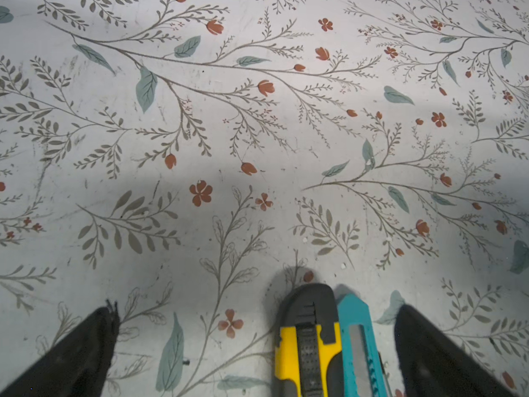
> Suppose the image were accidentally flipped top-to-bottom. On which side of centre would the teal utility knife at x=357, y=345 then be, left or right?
right
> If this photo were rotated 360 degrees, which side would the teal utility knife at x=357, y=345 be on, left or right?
right
